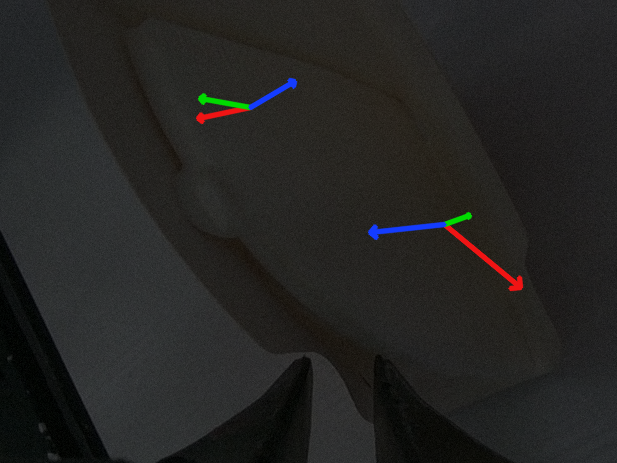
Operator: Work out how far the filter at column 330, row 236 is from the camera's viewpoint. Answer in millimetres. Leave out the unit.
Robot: 125
